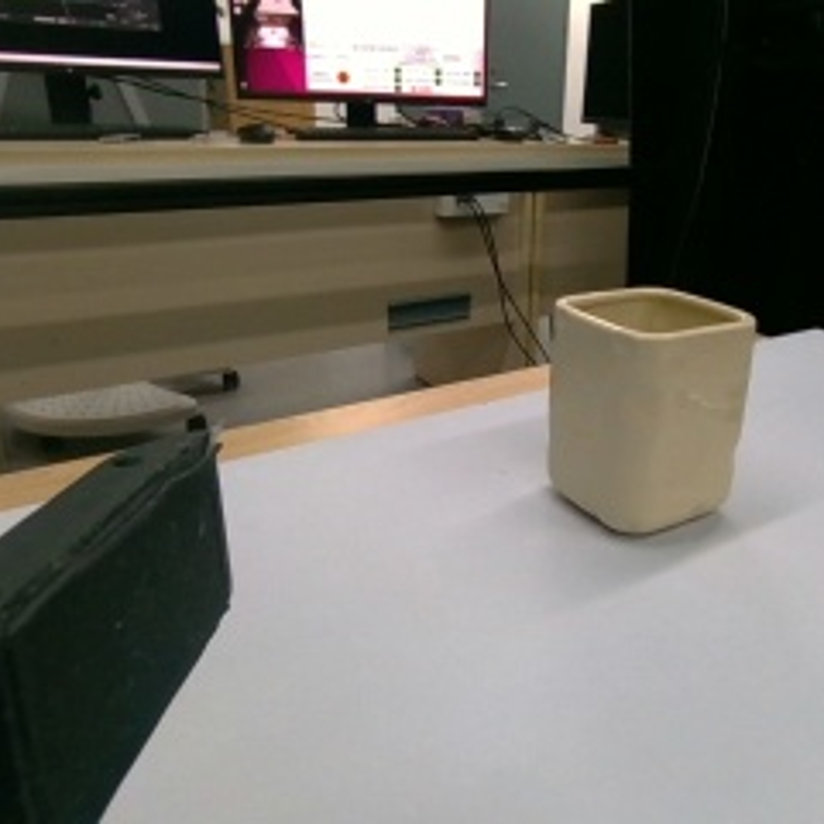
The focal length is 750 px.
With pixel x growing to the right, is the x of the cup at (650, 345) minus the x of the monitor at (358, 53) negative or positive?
positive
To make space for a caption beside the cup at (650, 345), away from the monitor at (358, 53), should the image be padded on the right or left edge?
right
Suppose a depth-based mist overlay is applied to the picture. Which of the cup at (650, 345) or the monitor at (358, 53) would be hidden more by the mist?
the monitor
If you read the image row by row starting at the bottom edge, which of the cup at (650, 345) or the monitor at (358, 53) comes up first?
the cup
